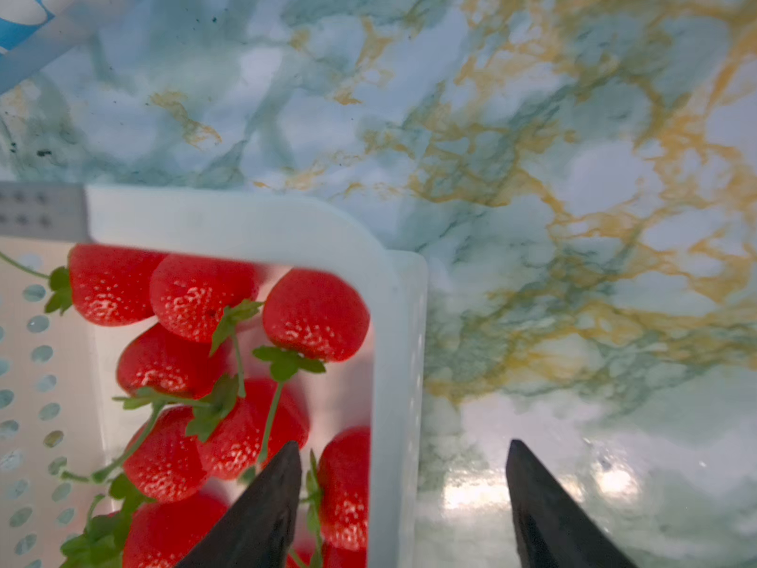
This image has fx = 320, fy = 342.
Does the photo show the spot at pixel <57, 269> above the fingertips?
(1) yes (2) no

(1)

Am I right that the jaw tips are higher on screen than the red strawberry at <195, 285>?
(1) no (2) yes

(1)

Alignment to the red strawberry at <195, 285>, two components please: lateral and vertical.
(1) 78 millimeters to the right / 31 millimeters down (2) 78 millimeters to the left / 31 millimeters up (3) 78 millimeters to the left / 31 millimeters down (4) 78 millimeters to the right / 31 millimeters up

(2)

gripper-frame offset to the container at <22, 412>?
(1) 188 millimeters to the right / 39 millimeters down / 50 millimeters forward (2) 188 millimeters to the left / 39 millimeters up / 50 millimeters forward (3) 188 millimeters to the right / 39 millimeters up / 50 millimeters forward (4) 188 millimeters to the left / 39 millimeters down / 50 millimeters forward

(4)

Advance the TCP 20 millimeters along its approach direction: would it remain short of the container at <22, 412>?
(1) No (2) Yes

(2)

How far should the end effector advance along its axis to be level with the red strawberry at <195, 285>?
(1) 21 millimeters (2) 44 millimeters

(2)

